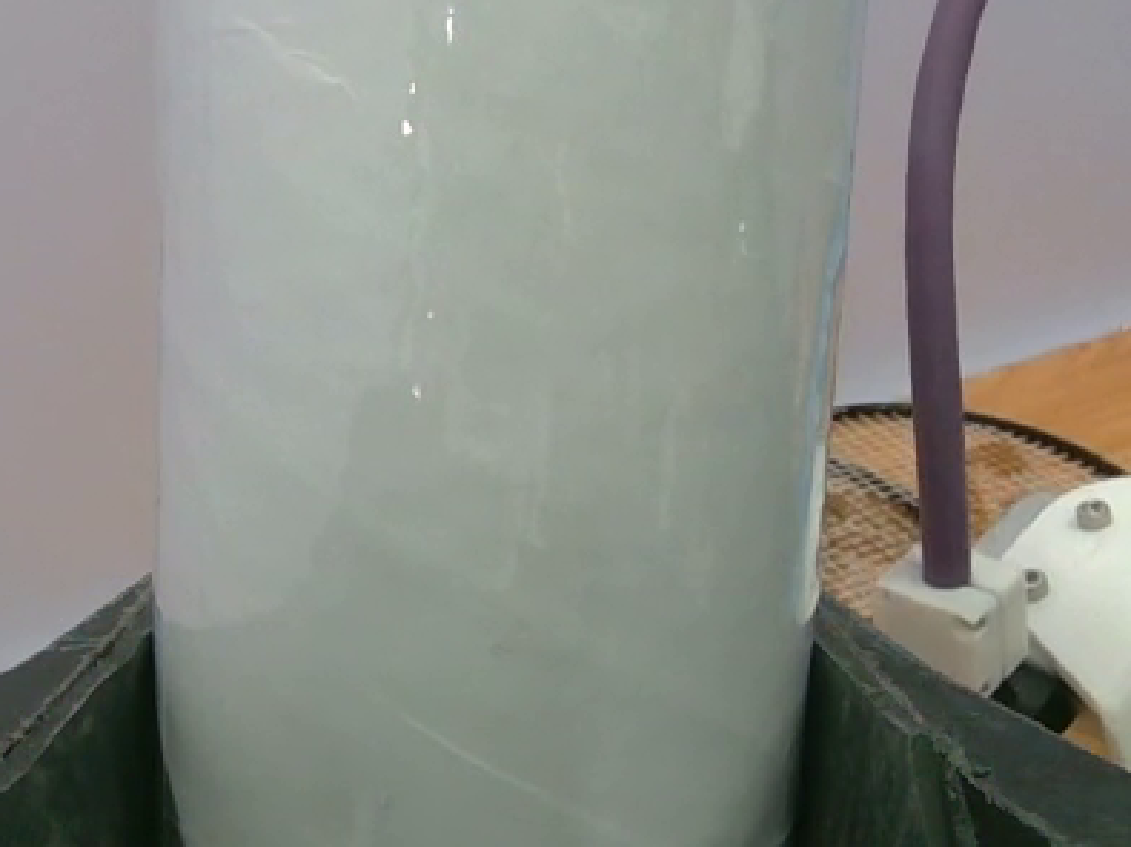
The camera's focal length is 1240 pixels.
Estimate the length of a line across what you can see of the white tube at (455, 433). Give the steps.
True size ≈ 5.4 cm
Edges: (163, 431), (821, 437)
Size in pixels = √((821 - 163)² + (437 - 431)²) = 658 px
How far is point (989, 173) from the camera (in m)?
0.717
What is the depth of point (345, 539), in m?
0.091
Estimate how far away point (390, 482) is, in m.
0.089
